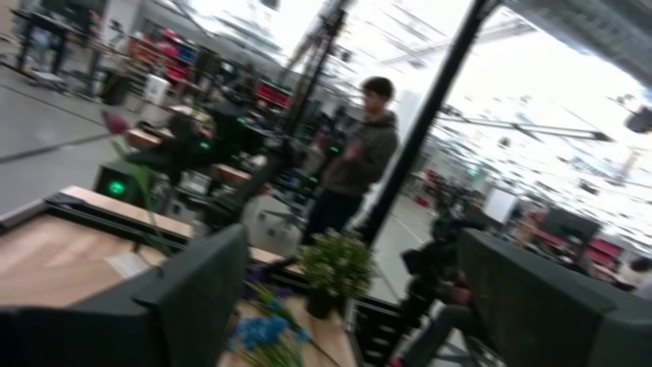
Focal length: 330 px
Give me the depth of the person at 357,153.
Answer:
~2.08 m
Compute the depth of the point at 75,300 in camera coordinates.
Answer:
~0.36 m
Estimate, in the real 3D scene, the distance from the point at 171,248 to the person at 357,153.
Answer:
~1.44 m
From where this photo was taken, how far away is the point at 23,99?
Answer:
~3.88 m
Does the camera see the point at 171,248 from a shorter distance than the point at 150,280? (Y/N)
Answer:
N
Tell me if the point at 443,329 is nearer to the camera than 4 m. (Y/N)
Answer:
Y
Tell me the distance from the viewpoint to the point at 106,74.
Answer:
~4.99 m
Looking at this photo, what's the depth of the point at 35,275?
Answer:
~0.37 m
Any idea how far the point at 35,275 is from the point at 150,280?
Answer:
~0.43 m
